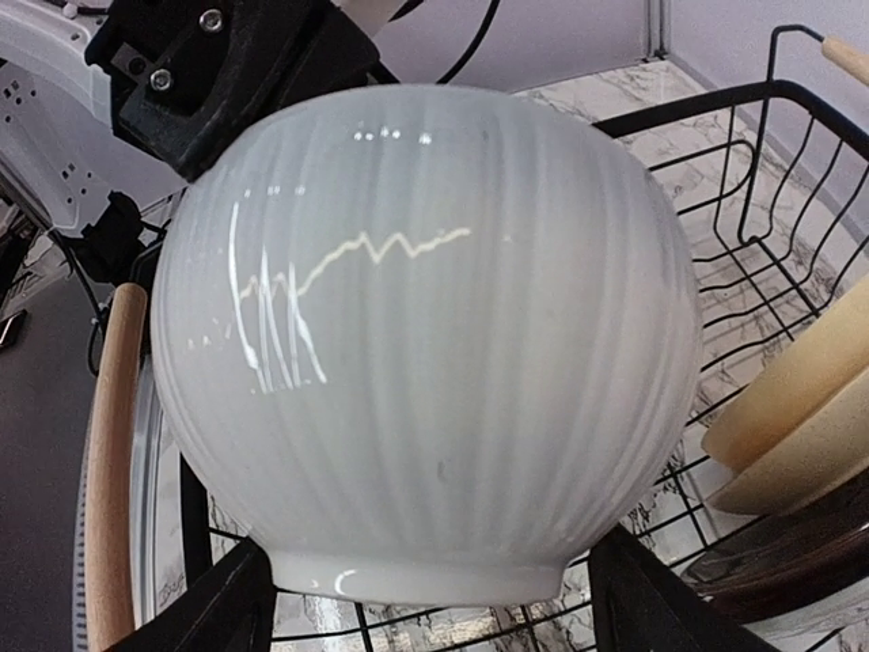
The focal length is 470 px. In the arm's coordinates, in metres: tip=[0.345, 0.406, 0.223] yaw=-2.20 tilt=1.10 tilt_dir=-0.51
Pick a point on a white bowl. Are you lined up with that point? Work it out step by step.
White bowl: pixel (427, 319)
Spot straight below the gripper: (434, 556)
Offset right in the image ≈ 0.014 m
Offset up in the image ≈ 0.019 m
Image right, in the arm's axes = (cos(yaw), sin(yaw)) = (cos(-2.20), sin(-2.20)) = (-0.589, -0.808)
Image up, in the arm's axes = (-sin(yaw), cos(yaw)) = (0.808, -0.589)
Move = offset right × image right + offset up × image up = 0.014 × (-0.589, -0.808) + 0.019 × (0.808, -0.589) = (0.007, -0.023) m
Goal = tip + move = (0.345, 0.406) + (0.007, -0.023) = (0.352, 0.383) m
Length of the move = √(0.007² + (-0.023)²) = 0.024 m
Lined up (within 0.02 m)? 0.024 ≥ 0.02, so no
